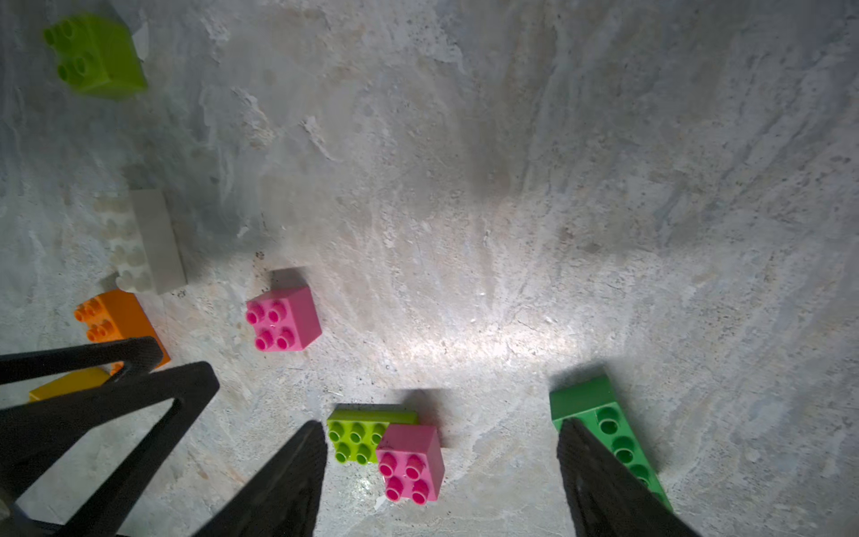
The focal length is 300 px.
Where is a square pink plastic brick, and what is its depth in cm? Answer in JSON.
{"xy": [282, 317], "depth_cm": 17.5}
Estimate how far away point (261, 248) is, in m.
0.190
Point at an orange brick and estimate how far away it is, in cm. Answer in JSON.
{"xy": [112, 314], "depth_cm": 22.0}
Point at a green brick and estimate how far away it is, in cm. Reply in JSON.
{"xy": [356, 428], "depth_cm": 19.7}
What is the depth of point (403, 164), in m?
0.155
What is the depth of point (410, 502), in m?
0.215
